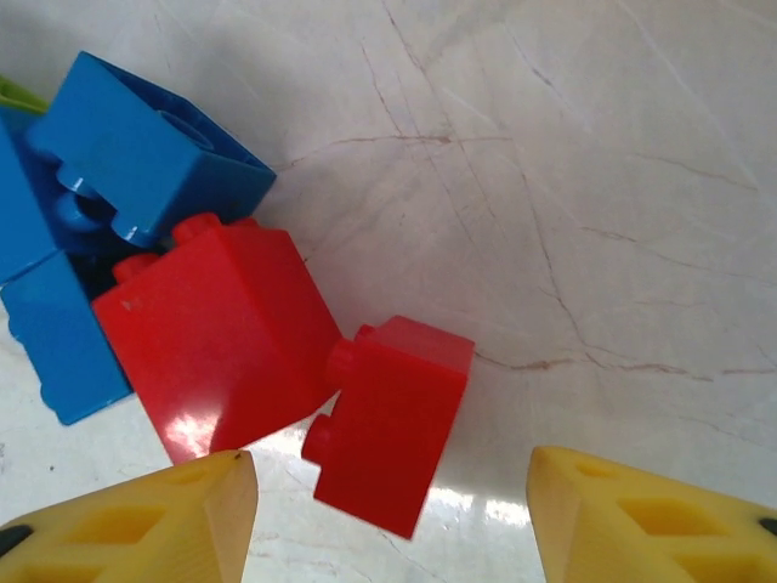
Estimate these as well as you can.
Across, is the small red brick at (391, 422) bigger than 0.05 m?
1. Yes
2. No

2

Say how far the blue brick at (143, 148) is from the larger red brick at (216, 344).
1. 0.04 m
2. 0.08 m

1

Give the true size of the small red brick at (391, 422) along its longest axis.
1. 0.02 m
2. 0.07 m
3. 0.01 m
4. 0.04 m

4

